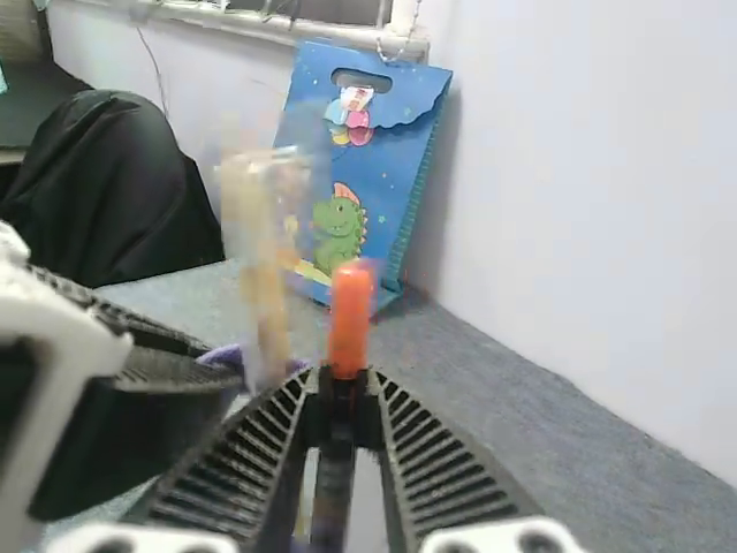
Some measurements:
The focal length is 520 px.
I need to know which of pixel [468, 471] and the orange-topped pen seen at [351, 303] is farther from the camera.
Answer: orange-topped pen seen at [351, 303]
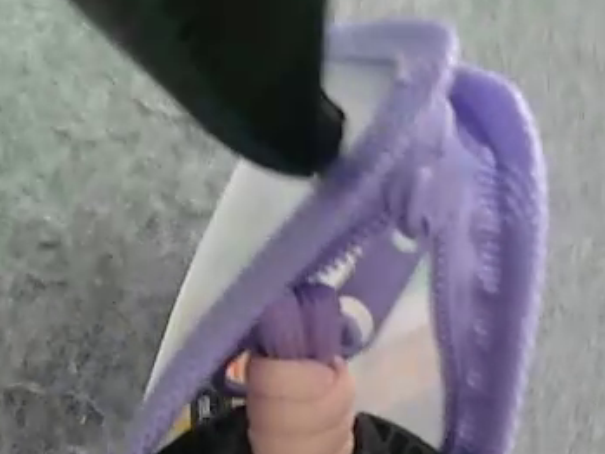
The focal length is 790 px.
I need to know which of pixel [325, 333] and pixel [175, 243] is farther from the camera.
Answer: pixel [175, 243]
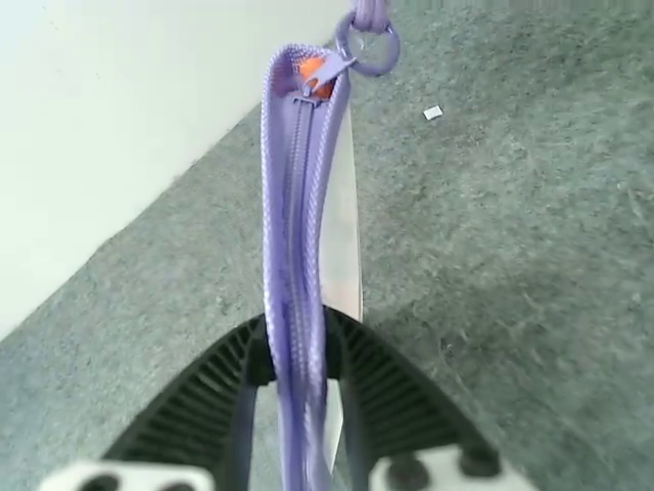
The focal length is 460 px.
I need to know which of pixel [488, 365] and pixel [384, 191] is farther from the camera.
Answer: pixel [384, 191]
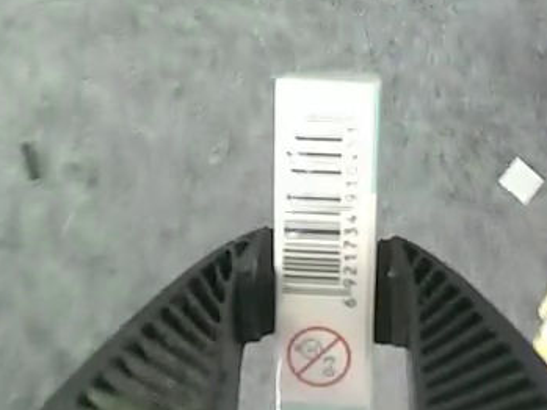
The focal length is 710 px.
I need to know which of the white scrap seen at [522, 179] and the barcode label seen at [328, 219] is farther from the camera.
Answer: white scrap
